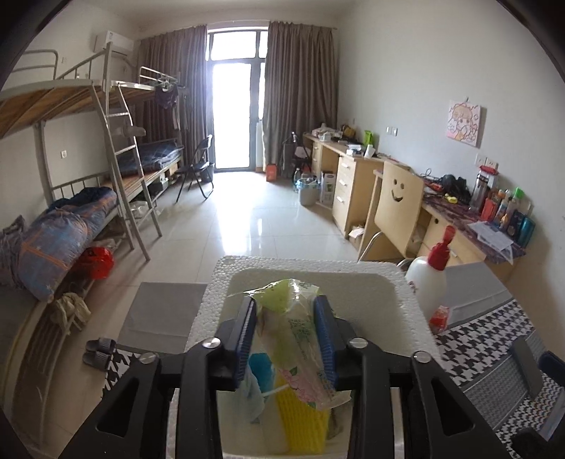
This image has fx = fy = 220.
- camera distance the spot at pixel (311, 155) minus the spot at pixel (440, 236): 199 centimetres.
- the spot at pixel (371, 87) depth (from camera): 192 centimetres.
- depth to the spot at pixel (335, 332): 9 centimetres.
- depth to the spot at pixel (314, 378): 10 centimetres.
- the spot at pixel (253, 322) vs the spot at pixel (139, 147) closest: The spot at pixel (253, 322).
